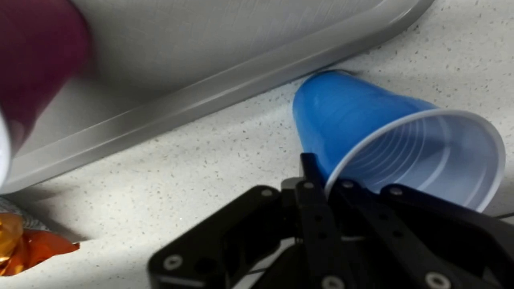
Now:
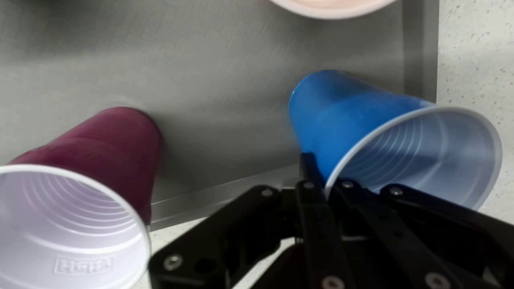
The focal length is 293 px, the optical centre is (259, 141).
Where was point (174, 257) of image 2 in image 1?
on the gripper
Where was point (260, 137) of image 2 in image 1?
[219, 13]
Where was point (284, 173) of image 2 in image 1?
[259, 64]
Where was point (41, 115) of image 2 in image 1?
out of view
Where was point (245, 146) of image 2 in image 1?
[202, 29]
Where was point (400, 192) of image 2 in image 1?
on the gripper
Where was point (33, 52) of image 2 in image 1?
out of view
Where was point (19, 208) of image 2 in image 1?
out of view
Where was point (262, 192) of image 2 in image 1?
on the gripper
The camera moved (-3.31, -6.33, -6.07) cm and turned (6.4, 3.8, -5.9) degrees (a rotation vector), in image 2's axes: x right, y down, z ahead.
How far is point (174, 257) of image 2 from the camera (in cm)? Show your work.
Same point in image 1: it moves with the camera, so can't triangulate
Depth by eye ≈ 8.6 cm
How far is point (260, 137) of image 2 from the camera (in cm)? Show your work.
Same point in image 1: (219, 13)
Lens distortion: small
Corrected for the turn = (219, 13) rotated by (-6.4, -3.8, 5.9) degrees = (212, 45)
Shift in y = 45 − 137 = -92 px
Pixels from centre = 45 − 141 = -96 px
Depth = (focal length × move down − pixels from centre × move ahead) ÷ shift = (293 × (-6.33) − (-96) × (-6.07)) ÷ (-92) = (-1854.69 − 582.72) ÷ (-92) = -2437.41 ÷ (-92) = 26.5 cm
